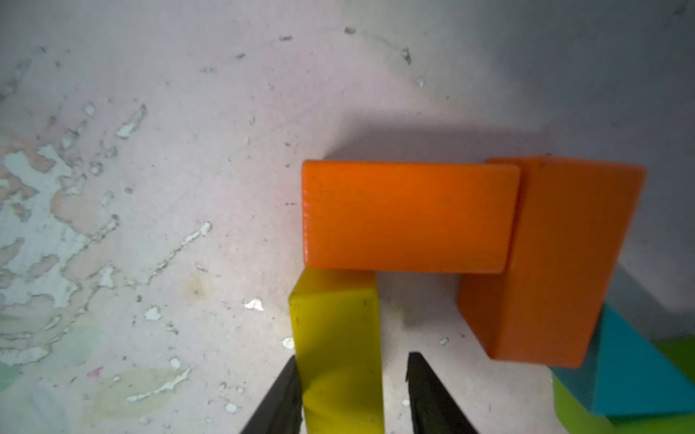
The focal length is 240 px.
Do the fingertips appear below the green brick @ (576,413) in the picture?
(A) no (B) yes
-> A
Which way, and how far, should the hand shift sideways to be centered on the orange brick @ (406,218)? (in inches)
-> right 0.6 inches
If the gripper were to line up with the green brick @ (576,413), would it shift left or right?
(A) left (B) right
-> B
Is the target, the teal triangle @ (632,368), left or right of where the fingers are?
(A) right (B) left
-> A
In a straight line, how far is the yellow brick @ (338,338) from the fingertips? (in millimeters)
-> 25 millimeters
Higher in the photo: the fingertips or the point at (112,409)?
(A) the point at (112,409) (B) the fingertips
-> B
